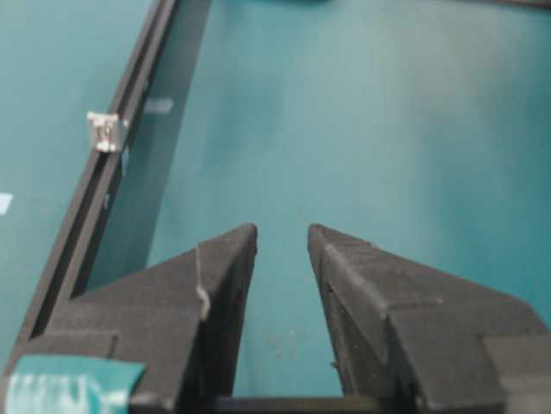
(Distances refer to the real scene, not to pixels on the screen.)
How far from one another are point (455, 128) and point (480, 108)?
0.05 metres

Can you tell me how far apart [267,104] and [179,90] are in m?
0.08

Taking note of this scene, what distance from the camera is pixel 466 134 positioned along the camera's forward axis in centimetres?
50.4

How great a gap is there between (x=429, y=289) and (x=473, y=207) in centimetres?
37.0

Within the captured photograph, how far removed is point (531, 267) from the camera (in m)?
0.40

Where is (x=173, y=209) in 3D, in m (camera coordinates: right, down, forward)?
(-0.072, 0.002, 0.398)

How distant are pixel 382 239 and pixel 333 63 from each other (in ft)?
0.75

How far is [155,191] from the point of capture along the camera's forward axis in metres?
0.41

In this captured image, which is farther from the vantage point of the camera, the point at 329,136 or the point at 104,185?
the point at 329,136

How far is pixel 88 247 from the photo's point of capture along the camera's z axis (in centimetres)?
32.3

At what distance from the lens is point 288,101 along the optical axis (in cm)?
50.6

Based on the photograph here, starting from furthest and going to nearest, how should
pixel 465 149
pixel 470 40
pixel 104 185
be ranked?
1. pixel 470 40
2. pixel 465 149
3. pixel 104 185

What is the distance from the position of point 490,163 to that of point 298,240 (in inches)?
7.75

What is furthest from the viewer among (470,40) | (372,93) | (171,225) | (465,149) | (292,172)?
(470,40)

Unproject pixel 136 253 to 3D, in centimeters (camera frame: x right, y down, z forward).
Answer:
(-9.0, 3.0, 36.7)

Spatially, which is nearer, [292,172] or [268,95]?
[292,172]

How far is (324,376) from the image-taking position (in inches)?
12.67

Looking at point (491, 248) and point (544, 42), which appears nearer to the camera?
point (491, 248)

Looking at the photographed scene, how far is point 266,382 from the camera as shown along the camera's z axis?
315 millimetres

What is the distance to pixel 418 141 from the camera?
1.600 feet

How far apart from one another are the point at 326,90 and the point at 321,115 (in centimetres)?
4.0

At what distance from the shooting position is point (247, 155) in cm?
44.8

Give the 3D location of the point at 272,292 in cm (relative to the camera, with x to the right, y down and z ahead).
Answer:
(-0.2, 5.5, 35.8)
